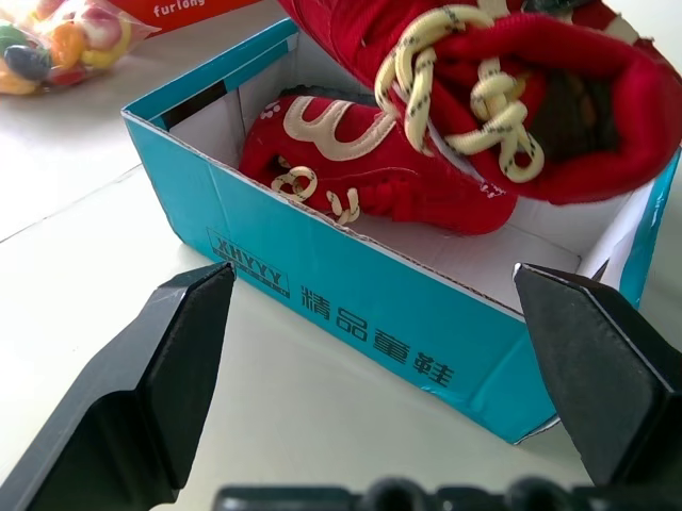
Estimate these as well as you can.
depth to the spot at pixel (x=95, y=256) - 25 centimetres
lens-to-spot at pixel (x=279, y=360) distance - 20 centimetres
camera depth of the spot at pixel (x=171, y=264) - 24 centimetres
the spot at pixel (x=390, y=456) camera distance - 17 centimetres
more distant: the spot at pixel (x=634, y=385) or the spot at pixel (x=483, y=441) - the spot at pixel (x=483, y=441)
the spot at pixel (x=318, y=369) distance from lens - 20 centimetres
